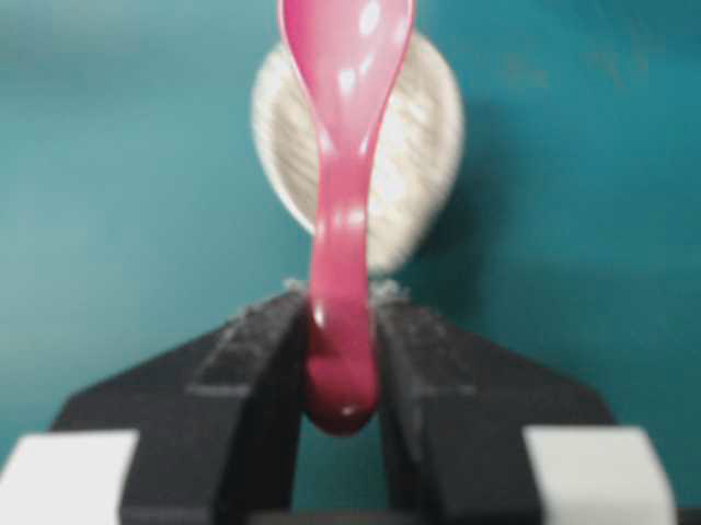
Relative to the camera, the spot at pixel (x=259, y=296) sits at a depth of 0.22 meters.
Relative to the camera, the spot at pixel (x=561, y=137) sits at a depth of 0.24 meters.
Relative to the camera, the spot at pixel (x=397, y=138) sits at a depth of 0.22 meters.
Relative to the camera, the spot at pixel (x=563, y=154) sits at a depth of 0.23 meters.
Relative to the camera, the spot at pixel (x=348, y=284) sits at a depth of 0.15 meters.
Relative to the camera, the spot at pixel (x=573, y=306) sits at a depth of 0.21 meters.
